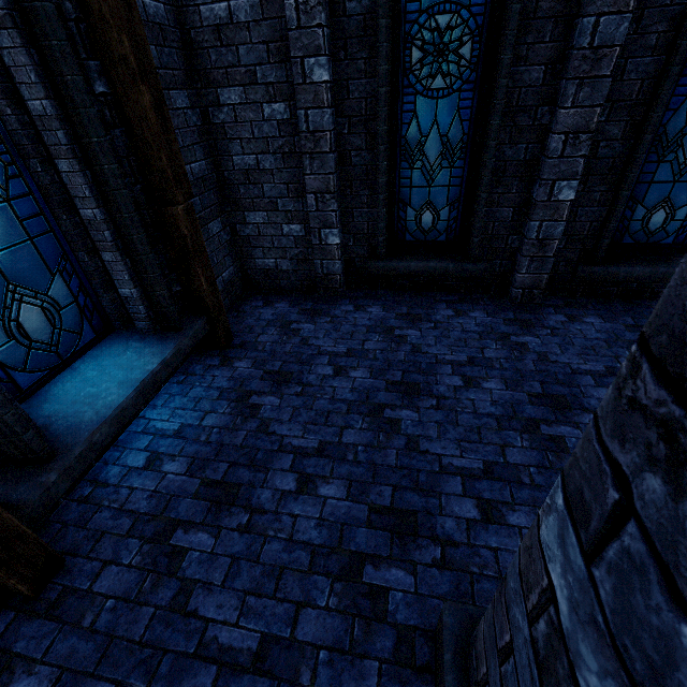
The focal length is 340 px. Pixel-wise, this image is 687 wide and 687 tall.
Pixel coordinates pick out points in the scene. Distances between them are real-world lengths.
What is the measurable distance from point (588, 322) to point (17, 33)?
631 cm

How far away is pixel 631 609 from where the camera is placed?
1.78 feet

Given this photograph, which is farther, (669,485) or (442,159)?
(442,159)

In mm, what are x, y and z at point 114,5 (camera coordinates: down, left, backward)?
(-2647, 1797, -2693)

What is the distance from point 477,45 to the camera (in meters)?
3.95

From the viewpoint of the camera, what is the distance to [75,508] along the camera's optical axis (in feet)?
9.58

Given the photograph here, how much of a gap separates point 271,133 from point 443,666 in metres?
5.35

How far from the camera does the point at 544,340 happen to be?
173 inches

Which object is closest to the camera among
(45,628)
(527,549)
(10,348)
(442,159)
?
(527,549)

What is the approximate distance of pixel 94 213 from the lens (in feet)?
10.0

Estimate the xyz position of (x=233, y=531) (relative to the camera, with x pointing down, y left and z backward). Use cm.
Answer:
(147, 86, -268)

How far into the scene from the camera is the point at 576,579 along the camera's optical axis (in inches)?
27.8

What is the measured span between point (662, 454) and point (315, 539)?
257cm

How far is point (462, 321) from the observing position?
16.0ft

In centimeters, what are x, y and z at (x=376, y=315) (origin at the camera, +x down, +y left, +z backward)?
(-43, -49, -513)

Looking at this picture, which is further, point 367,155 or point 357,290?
point 357,290

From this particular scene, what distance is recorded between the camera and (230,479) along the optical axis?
3.06 meters

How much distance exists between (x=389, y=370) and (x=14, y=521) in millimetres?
3370

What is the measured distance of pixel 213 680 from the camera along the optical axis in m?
2.00

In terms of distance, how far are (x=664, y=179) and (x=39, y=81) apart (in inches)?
259

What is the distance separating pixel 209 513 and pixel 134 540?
1.86 feet

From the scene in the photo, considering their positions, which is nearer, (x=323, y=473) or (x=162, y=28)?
(x=323, y=473)

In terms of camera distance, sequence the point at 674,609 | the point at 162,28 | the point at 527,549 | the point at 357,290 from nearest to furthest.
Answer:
the point at 674,609 < the point at 527,549 < the point at 162,28 < the point at 357,290
